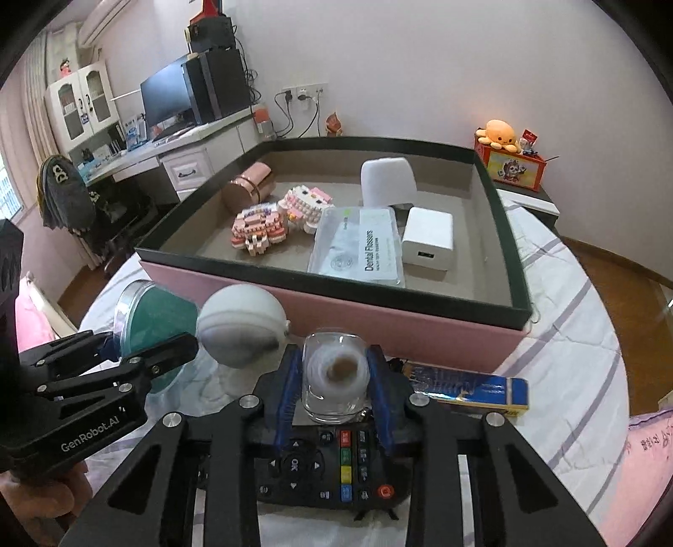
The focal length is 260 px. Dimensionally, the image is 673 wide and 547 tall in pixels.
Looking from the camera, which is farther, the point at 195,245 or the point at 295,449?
the point at 195,245

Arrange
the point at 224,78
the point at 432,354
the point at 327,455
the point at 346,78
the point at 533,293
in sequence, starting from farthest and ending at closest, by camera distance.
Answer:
the point at 346,78
the point at 224,78
the point at 533,293
the point at 432,354
the point at 327,455

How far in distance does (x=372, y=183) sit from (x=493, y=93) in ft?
4.010

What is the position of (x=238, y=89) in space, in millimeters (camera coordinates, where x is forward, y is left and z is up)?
(955, 468, 995)

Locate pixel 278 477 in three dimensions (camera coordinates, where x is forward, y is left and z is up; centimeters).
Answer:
(9.6, 2.5, -8.8)

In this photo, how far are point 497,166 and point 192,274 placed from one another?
3.971 ft

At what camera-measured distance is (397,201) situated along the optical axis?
0.718ft

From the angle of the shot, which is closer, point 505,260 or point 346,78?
point 505,260

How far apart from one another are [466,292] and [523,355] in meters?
0.064

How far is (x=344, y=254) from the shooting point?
0.167 m

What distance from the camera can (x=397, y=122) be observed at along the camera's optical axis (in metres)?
1.067

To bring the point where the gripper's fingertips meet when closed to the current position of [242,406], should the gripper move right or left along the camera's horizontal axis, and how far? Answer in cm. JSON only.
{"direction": "left", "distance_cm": 3.0}

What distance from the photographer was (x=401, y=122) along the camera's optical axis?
1.061 meters

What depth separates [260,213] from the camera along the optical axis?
23.0 cm

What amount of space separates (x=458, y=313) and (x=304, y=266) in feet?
0.432

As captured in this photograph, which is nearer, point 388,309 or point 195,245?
point 388,309

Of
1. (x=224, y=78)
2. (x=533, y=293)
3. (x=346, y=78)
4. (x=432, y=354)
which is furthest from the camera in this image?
(x=346, y=78)

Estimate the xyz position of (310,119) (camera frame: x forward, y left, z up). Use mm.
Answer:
(1162, 112, 891)

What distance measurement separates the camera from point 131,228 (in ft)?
4.780

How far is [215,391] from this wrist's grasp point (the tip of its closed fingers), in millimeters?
83

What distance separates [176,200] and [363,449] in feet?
7.921

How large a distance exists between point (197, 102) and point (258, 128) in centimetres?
37.7

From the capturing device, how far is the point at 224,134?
0.947 meters

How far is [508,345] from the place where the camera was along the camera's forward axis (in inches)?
4.31

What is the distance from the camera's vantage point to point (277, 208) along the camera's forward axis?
0.227 meters

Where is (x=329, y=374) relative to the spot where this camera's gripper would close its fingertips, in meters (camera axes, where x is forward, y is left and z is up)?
(-0.032, 0.002, 0.003)

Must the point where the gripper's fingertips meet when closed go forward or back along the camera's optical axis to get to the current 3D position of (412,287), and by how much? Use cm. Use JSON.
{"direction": "forward", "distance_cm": 5.4}
